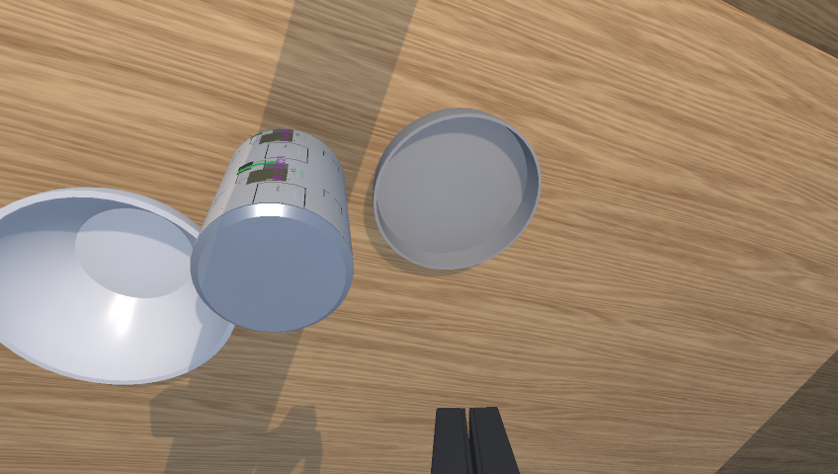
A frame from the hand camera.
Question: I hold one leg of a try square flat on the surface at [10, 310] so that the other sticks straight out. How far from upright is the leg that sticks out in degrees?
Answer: Roughly 65 degrees.

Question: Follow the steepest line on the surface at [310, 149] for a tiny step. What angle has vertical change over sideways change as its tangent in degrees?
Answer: Roughly 90 degrees.

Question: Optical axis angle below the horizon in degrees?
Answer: Roughly 57 degrees.

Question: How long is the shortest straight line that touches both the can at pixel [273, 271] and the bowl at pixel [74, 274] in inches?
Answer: Roughly 0.3in.

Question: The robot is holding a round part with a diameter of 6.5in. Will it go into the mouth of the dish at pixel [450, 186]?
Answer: No.

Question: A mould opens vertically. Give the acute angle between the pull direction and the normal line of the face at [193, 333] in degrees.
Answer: Roughly 57 degrees.

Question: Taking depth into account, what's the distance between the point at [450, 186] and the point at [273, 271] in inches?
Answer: Roughly 6.1in.

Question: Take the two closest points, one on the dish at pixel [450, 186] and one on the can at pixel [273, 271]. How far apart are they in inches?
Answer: Roughly 0.7in.

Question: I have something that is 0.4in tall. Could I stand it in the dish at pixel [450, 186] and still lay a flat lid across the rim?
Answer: Yes.

